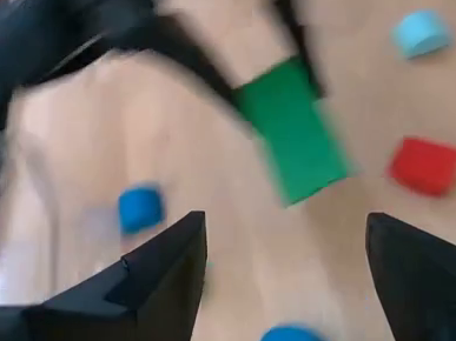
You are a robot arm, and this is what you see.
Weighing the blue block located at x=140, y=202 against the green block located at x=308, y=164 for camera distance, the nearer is the green block.
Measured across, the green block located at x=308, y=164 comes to 2.9 centimeters.
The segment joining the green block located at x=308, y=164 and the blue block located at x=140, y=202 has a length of 18.8 centimeters.
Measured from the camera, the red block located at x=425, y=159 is 24.0 centimeters away.
